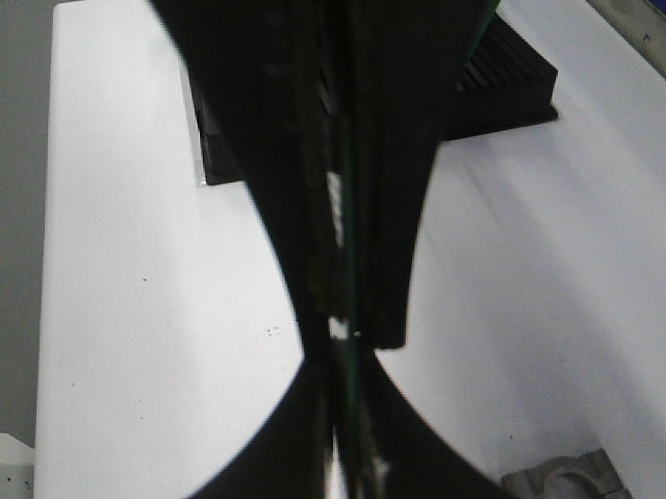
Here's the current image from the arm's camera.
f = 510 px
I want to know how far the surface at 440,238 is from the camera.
approx. 33.1 centimetres
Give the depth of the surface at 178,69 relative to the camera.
approx. 42.3 centimetres
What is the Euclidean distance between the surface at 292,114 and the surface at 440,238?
approx. 27.6 centimetres
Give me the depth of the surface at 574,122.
approx. 39.6 centimetres
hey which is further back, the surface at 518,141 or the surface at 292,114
the surface at 518,141
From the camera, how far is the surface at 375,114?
approx. 6.9 centimetres
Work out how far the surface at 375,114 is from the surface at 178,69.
approx. 39.7 centimetres
